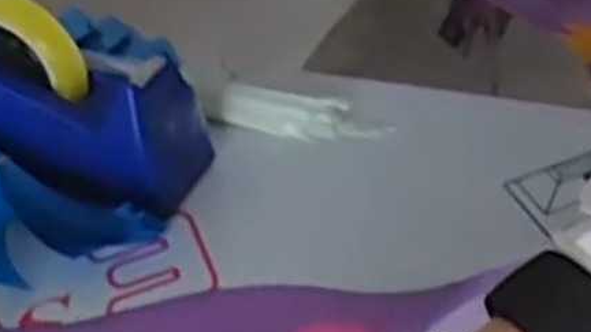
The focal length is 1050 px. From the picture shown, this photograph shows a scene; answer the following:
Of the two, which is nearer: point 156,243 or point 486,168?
point 156,243

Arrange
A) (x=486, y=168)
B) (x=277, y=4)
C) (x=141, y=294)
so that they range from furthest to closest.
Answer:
(x=277, y=4)
(x=486, y=168)
(x=141, y=294)

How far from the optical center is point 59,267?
684mm

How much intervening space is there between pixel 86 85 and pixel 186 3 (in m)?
1.020

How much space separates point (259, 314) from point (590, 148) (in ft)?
0.852

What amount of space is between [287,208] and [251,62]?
959mm

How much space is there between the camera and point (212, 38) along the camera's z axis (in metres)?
1.768

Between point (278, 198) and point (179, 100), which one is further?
point (278, 198)

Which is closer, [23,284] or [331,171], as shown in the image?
[23,284]

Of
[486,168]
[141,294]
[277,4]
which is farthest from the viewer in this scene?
[277,4]

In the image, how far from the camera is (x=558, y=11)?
37.76 inches

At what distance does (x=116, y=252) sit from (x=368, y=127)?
0.663ft

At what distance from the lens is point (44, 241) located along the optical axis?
0.698 meters

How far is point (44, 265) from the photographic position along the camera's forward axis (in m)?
0.686

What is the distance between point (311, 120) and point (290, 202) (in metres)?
0.080

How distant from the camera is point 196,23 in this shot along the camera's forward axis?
5.728 ft

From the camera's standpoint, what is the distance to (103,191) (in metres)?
0.719

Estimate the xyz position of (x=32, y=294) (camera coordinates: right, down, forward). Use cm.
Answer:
(-16.2, 7.9, 67.4)

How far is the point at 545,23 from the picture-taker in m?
0.968

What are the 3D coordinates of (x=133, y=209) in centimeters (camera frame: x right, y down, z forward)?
(-10.3, 2.8, 68.7)

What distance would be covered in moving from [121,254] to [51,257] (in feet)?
0.141

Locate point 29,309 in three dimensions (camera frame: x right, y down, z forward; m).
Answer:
(-0.163, 0.088, 0.671)

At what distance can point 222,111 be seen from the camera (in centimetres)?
79.3
